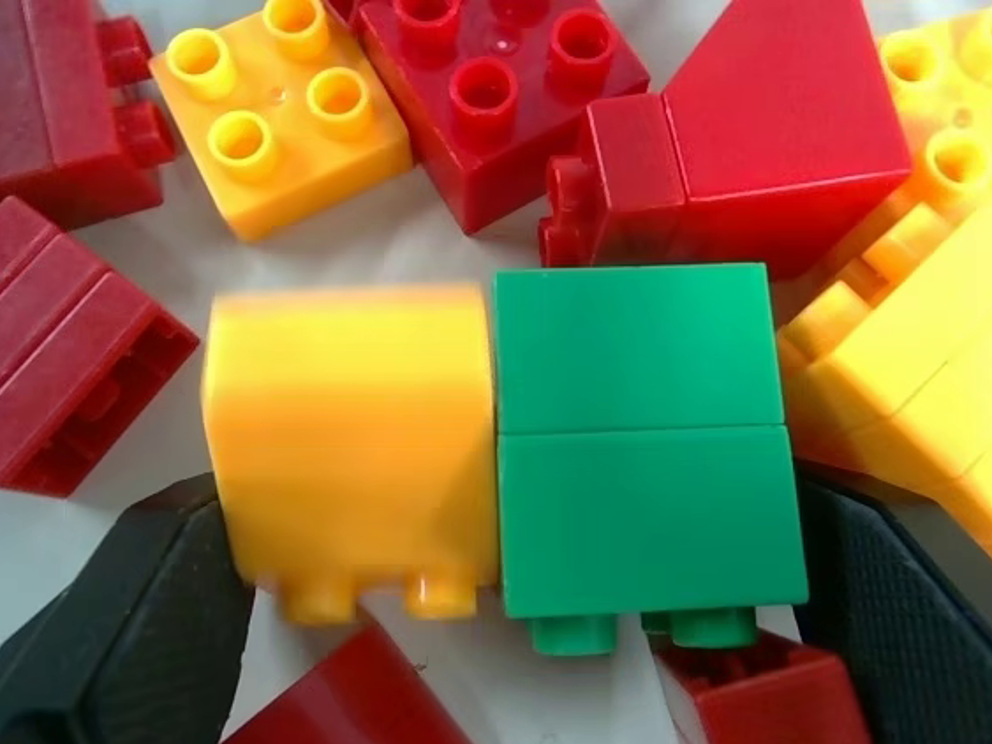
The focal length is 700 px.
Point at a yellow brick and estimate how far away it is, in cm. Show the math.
Pixel: (353, 445)
Edges: (342, 291), (358, 597)
Span in the image = √((358 - 342)² + (597 - 291)²) = 306 px
Real span ≈ 3.6 cm
Depth = focal length × real span / span in the image = 700 × 3.6 / 306 = 8.2 cm
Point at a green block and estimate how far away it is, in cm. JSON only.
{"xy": [649, 464], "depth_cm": 7.8}
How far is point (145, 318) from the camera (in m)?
0.090
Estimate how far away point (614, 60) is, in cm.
9.7
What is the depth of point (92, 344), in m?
0.088
